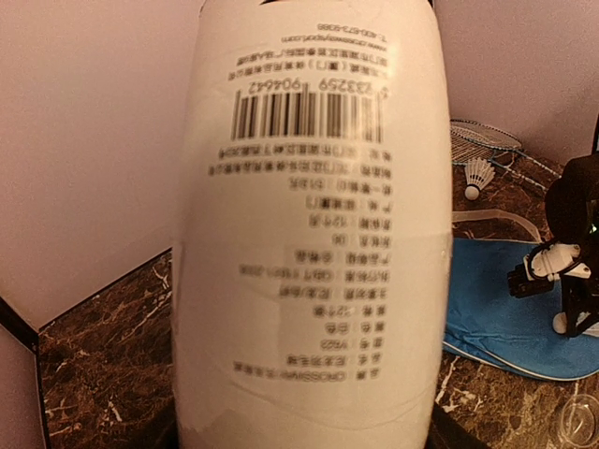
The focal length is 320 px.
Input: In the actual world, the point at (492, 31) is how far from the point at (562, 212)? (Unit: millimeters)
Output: 689
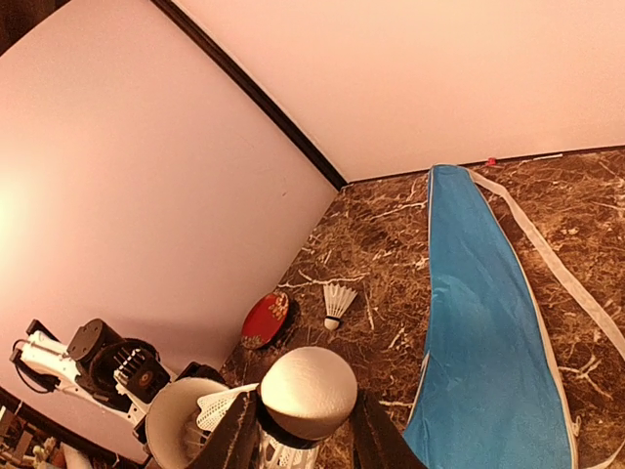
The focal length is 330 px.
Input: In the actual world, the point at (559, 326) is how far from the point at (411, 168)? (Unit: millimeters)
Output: 552
